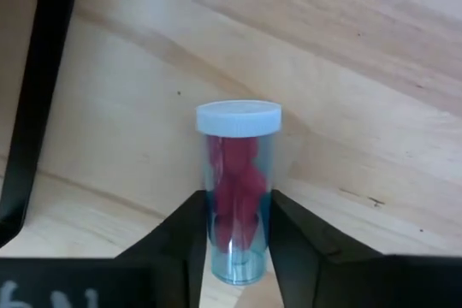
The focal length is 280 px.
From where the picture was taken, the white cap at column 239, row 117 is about 8 centimeters away.
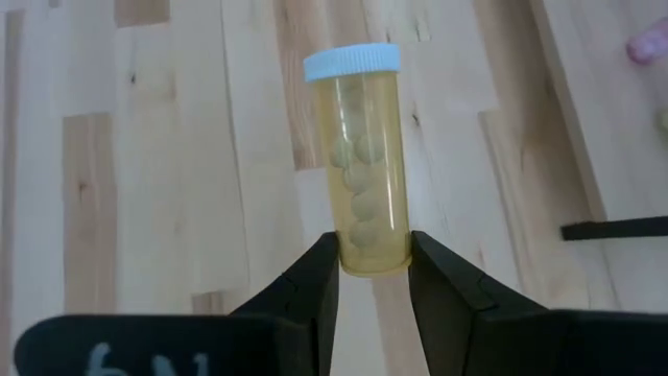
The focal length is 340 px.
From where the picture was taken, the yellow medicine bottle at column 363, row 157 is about 10 centimeters away.
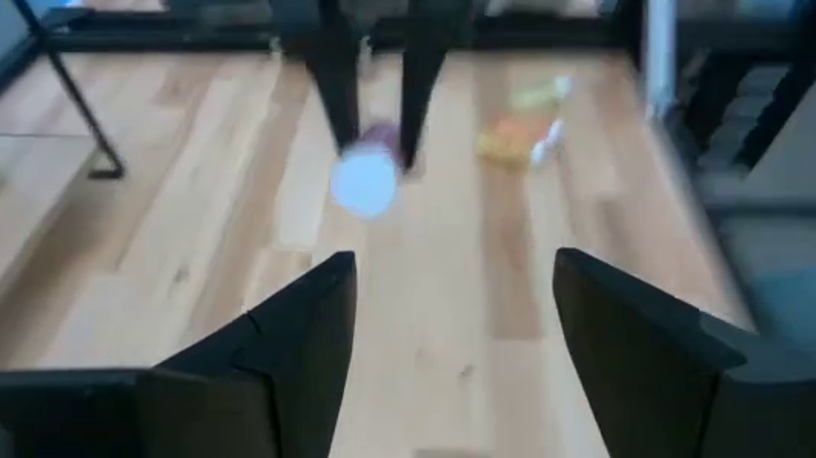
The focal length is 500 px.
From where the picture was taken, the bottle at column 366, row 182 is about 20 centimeters away.
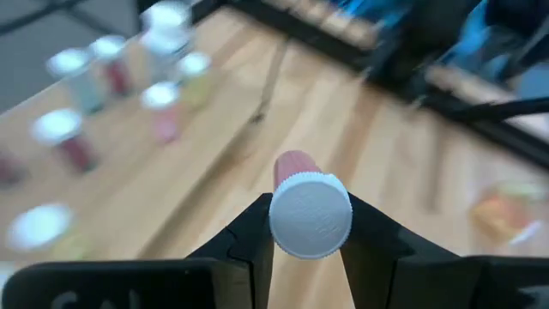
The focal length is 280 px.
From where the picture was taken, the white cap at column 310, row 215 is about 8 centimeters away.
